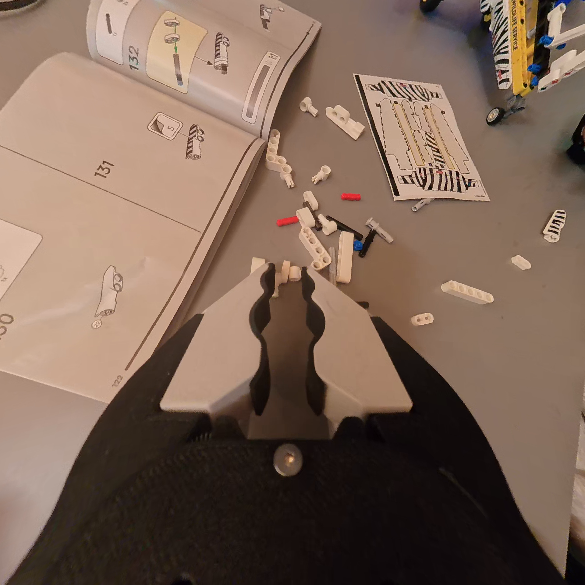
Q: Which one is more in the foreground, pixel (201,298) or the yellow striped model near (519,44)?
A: Pixel (201,298).
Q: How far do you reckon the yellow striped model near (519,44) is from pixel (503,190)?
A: Around 13.0 cm.
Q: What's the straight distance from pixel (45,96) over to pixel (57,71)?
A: Around 1.9 cm.
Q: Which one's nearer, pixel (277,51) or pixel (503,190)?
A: Pixel (277,51).
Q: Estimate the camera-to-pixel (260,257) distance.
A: Around 16.4 cm.
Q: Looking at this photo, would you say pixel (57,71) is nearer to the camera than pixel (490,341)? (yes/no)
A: Yes.
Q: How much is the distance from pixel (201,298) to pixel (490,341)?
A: Around 21.1 cm.
